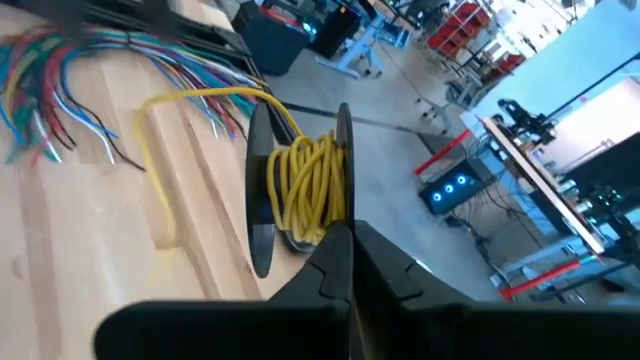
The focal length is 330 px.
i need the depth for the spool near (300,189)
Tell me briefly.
From the viewpoint of this photo, the spool near (300,189) is 114mm away.

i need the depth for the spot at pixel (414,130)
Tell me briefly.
From the viewpoint of this photo, the spot at pixel (414,130) is 3736mm away.

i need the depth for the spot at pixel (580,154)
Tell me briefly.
From the viewpoint of this photo, the spot at pixel (580,154) is 3294mm away.

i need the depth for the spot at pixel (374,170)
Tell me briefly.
From the viewpoint of this photo, the spot at pixel (374,170) is 2517mm away.

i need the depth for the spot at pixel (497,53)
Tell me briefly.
From the viewpoint of this photo, the spot at pixel (497,53) is 4241mm away.

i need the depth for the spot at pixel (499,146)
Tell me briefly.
From the viewpoint of this photo, the spot at pixel (499,146) is 2657mm away.

